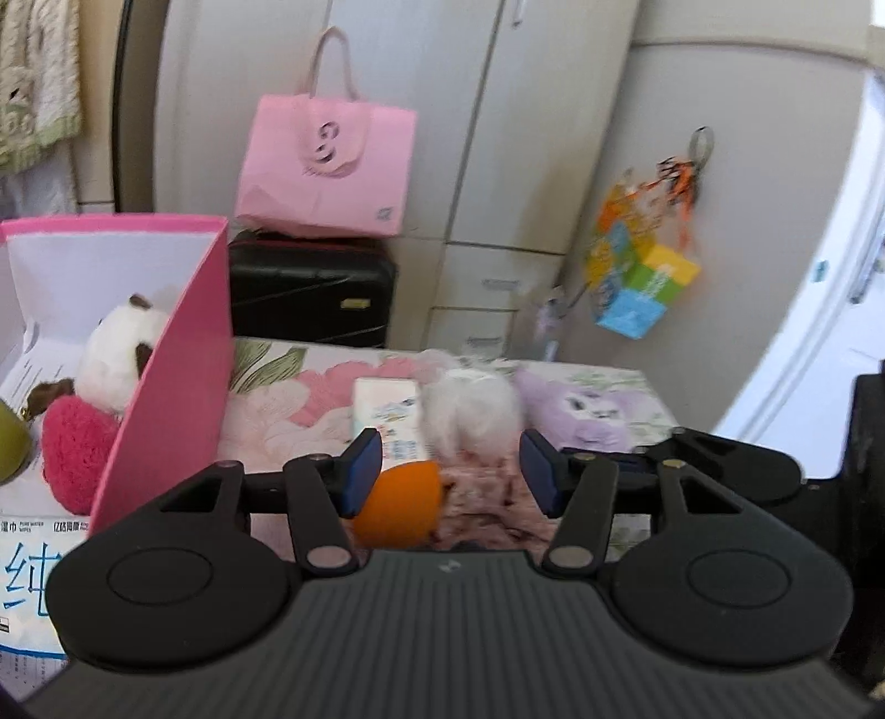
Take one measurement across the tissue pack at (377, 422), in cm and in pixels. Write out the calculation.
Physical size ≈ 4.2 cm
Edge pixels: (352, 427), (420, 416)
Size in the image = sqrt((420 - 352)^2 + (427 - 416)^2) = 69 px
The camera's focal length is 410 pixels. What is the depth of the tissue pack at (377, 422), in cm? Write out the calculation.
Distance = focal length * physical size / size in the image = 410 * 4.2 / 69 = 25.0 cm
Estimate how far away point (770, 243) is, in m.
0.477
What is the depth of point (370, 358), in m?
0.314
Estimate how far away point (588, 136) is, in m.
0.879
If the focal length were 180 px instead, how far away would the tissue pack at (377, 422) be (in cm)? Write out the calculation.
Distance = focal length * physical size / size in the image = 180 * 4.2 / 69 = 11.0 cm
